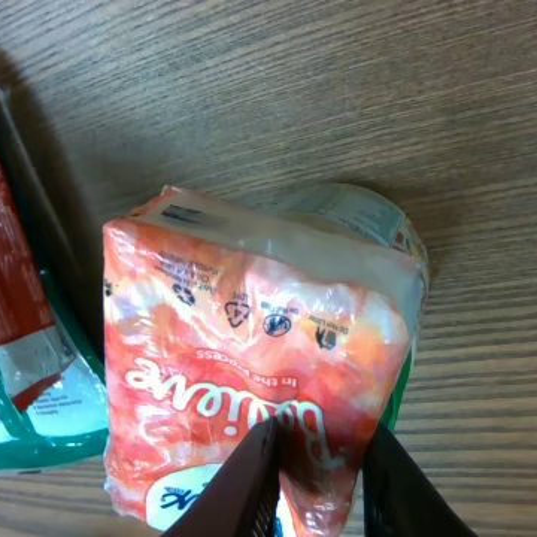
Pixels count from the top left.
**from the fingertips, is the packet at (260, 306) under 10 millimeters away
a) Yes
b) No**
b

